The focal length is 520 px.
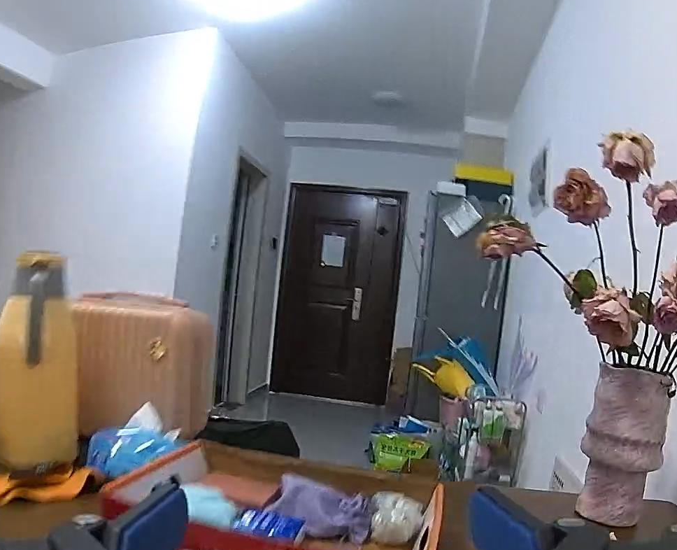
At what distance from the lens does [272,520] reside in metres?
0.52

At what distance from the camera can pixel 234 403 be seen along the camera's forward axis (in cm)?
414.8

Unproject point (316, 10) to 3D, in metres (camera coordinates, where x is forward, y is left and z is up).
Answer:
(2.814, 0.122, 1.591)

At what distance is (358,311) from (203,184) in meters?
2.23

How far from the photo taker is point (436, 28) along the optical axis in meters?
2.85

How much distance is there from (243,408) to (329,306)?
1331 millimetres

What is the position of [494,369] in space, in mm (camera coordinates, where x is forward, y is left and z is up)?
(3101, -970, -563)

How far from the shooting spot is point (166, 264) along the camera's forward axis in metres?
2.96

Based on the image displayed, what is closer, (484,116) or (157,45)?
(157,45)

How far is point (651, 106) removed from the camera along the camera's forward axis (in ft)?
3.58

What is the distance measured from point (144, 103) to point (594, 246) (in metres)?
2.75

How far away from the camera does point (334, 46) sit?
128.91 inches

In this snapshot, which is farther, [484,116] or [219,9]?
[484,116]

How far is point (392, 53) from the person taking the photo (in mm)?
3289

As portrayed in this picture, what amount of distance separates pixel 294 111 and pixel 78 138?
2.06m

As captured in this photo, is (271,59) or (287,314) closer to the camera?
(271,59)

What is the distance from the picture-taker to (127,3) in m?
2.69

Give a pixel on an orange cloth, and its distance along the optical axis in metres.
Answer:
(8, 490), 0.509 metres
